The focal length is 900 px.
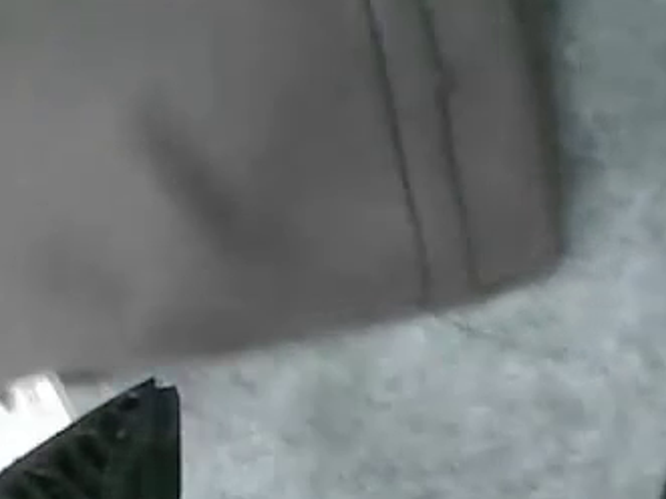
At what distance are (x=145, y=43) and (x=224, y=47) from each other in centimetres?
1.2

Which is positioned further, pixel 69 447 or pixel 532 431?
pixel 532 431

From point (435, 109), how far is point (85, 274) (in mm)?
63

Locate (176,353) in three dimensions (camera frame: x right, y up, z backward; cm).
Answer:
(-2.7, -1.8, -15.3)

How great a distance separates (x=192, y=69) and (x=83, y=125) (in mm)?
20

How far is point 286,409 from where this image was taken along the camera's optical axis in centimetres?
15.6

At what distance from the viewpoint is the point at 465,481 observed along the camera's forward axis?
15.9cm

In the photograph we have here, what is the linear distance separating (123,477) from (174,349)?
4.5 cm

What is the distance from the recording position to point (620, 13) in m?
0.136

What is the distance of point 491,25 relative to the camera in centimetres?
13.6

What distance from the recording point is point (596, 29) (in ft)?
0.448

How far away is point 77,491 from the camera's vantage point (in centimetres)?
10.4

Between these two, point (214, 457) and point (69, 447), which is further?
point (214, 457)

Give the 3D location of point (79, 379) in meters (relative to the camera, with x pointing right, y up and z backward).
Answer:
(-0.045, -0.023, -0.156)

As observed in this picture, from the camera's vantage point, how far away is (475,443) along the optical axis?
0.513 ft

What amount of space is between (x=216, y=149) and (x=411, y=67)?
0.106ft

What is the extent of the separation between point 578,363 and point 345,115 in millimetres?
56

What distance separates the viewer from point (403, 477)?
158 millimetres

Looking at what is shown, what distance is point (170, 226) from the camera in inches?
5.78

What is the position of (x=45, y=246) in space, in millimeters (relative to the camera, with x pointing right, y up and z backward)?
(-48, 1, -149)
